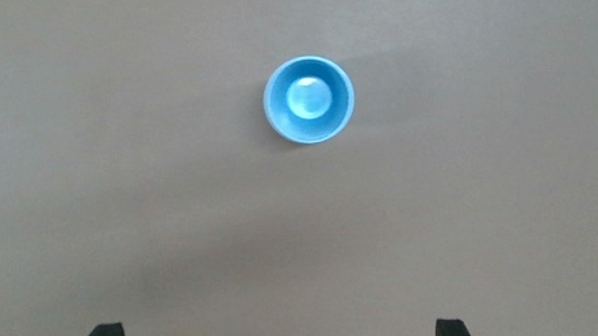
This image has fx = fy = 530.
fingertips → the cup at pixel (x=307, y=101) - 424mm
